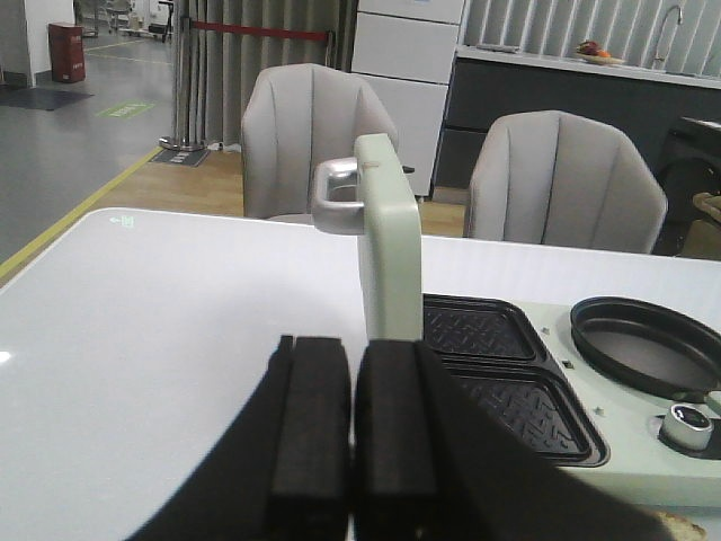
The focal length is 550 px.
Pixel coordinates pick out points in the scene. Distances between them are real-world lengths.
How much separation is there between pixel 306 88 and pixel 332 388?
5.662 ft

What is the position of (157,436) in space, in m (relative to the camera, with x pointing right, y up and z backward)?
(-0.171, -0.160, -0.466)

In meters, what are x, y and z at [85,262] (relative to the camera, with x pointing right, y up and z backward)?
(-0.360, -0.022, -0.725)

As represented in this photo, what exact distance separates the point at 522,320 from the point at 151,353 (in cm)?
39.0

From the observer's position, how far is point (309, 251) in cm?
83.6

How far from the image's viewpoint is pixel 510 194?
1.42 metres

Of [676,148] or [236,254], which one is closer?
[236,254]

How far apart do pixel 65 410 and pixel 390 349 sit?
0.47 meters

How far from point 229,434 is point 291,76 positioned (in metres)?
1.73

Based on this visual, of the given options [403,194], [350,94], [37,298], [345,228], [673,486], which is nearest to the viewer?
[403,194]

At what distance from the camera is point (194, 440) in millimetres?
467

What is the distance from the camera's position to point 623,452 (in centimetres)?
42.9

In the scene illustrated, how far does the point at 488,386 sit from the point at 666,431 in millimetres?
142

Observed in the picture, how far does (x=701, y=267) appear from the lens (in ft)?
3.20

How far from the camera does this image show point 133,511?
1.312 feet

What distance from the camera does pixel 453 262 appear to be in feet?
2.85

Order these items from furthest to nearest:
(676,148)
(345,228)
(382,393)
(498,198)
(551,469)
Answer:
(676,148)
(498,198)
(345,228)
(382,393)
(551,469)

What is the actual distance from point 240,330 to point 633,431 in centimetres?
40.0

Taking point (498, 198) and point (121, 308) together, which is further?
point (498, 198)

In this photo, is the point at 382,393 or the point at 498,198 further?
the point at 498,198

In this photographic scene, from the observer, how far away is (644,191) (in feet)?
4.40

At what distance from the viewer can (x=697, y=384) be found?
1.716ft

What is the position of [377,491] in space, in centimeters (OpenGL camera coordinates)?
(0.2, -3.3, -7.5)
